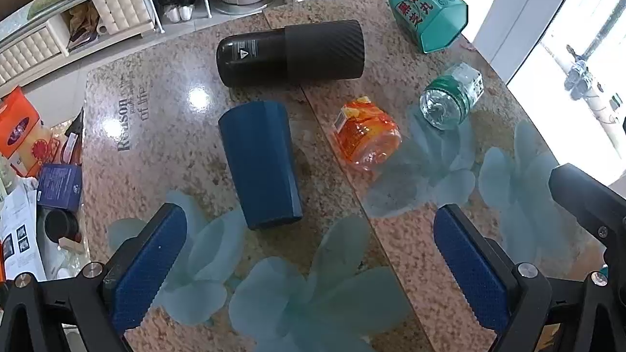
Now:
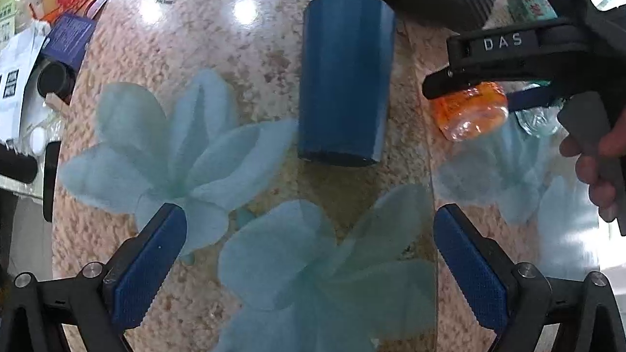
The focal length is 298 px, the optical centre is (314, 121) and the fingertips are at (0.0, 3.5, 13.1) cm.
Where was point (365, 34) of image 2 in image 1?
[259, 134]
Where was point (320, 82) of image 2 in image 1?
[242, 179]
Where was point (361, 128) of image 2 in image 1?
[279, 199]
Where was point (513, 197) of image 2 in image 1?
[445, 188]
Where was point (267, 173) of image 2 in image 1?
[238, 248]
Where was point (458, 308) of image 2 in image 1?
[428, 292]
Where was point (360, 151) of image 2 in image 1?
[285, 214]
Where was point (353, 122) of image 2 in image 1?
[271, 198]
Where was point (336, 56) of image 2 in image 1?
[246, 157]
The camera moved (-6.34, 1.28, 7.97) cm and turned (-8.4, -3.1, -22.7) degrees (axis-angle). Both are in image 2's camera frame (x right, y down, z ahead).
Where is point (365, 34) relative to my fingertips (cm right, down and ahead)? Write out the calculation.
Match in image 1: (259, 134)
Lens distortion: small
Without the rotation = (259, 134) rotated by (8.4, 3.1, 22.7) degrees = (283, 72)
Shift in x = 283 - 365 = -82 px
Pixels from centre = 283 - 314 = -31 px
Depth = (focal length · move right - pixels from centre · move ahead) / shift = (298 · (-6.34) - (-31) · 7.97) / (-82) = (-1889.32 - (-247.07)) / (-82) = -1642.25 / (-82) = 20.0 cm
Right of the camera ≈ 3.5 cm
Down from the camera ≈ -6.1 cm
Offset = (right, down, depth) - fingertips = (3.5, -6.1, 20.0) - (0.0, 3.5, 13.1) = (3.5, -9.6, 6.9) cm
Is that point where the fingertips would close? no
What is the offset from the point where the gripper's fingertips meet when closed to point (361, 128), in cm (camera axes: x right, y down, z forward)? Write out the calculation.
Match in image 1: (279, 199)
Lens distortion: small
Without the rotation = (279, 199) rotated by (8.4, 3.1, 22.7) degrees = (277, 139)
Shift in x = 277 - 361 = -84 px
Pixels from centre = 277 - 314 = -37 px
Depth = (focal length · move right - pixels from centre · move ahead) / shift = (298 · (-6.34) - (-37) · 7.97) / (-84) = (-1889.32 - (-294.89)) / (-84) = -1594.43 / (-84) = 19.0 cm
Right of the camera = (x - centre x) · depth / focal length = (361 - 314) · 19.0 / 298 = 3.0 cm
Down from the camera = (y - centre y) · depth / focal length = (128 - 121) · 19.0 / 298 = 0.4 cm
Offset = (right, down, depth) - fingertips = (3.0, 0.4, 19.0) - (0.0, 3.5, 13.1) = (3.0, -3.1, 5.9) cm
Is that point where the fingertips would close? no
